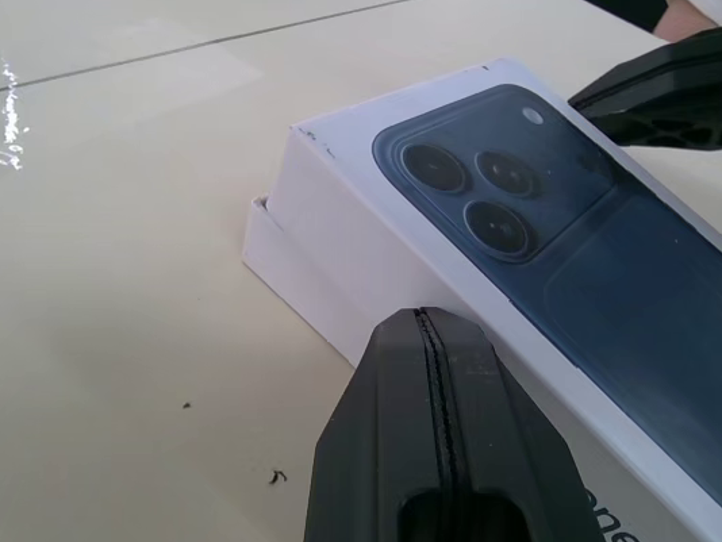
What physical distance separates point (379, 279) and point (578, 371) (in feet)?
0.140

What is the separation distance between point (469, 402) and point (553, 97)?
121mm

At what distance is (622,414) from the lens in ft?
0.298

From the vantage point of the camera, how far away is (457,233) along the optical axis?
0.106 m

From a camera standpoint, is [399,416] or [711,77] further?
[711,77]

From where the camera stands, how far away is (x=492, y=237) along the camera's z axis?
10.9 centimetres

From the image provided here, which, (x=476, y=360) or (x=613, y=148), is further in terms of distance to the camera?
(x=613, y=148)

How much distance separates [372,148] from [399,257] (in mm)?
26

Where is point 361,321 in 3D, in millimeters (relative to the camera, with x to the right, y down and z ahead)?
(0, 12, 123)

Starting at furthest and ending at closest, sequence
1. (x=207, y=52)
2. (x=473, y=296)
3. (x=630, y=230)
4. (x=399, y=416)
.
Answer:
1. (x=207, y=52)
2. (x=630, y=230)
3. (x=473, y=296)
4. (x=399, y=416)

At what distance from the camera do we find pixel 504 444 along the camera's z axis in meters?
0.062

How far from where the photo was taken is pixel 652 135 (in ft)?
0.513

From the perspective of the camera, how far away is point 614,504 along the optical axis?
0.298 feet

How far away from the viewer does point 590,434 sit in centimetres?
8.8

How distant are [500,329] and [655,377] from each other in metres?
0.033

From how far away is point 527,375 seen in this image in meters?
0.092

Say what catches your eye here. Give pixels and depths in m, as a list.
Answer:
- white box (269, 233): 0.134 m

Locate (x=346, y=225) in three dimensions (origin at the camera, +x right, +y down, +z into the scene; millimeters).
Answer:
(-3, -10, 112)
